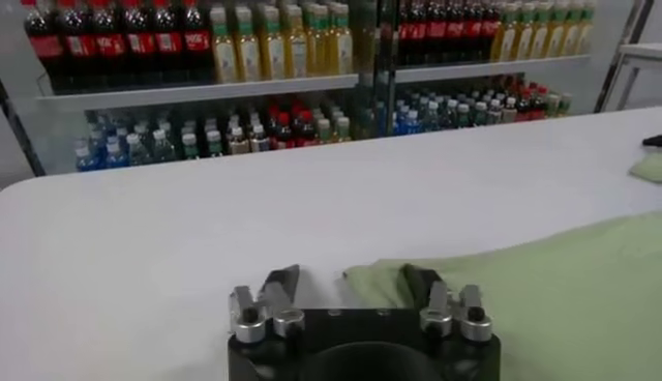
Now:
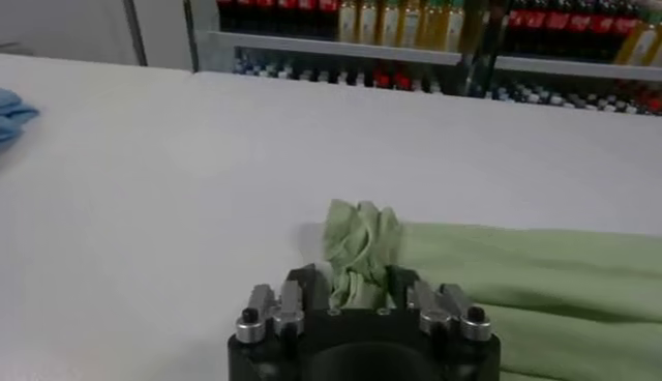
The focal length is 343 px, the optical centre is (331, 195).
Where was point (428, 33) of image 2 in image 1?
[319, 58]
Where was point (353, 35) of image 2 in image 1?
[236, 73]
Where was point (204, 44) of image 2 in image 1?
[34, 115]
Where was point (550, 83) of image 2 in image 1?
[439, 87]
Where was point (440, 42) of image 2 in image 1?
[333, 66]
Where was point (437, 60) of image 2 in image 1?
[334, 85]
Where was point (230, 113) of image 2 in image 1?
[101, 265]
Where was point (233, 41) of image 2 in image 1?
[79, 105]
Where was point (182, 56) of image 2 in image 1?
[7, 130]
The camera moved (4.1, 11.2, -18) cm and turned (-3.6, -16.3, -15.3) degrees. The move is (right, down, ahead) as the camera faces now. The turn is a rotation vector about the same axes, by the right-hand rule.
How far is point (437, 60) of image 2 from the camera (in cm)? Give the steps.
Match in image 1: (334, 85)
Lens distortion: small
Corrected for the turn = (334, 85) rotated by (3.6, 16.3, 15.3) degrees = (470, 72)
Shift in x = 470 − 437 = 33 px
Pixels from centre = 470 − 331 = 139 px
Depth = (focal length × move right − pixels from centre × move ahead) / shift = (343 × 4.1 − 139 × (-18)) / 33 = (1406.3 − (-2502)) / 33 = 3908.3 / 33 = 118.4 cm
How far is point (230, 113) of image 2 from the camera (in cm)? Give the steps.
Match in image 1: (101, 265)
Lens distortion: small
Corrected for the turn = (101, 265) rotated by (3.6, 16.3, 15.3) degrees = (217, 193)
Shift in y = 193 − 113 = 80 px
Pixels from centre = 193 − 195 = -2 px
Depth = (focal length × move down − pixels from centre × move ahead) / shift = (343 × 11.2 − (-2) × (-18)) / 80 = (3841.6 − 36) / 80 = 3805.6 / 80 = 47.6 cm
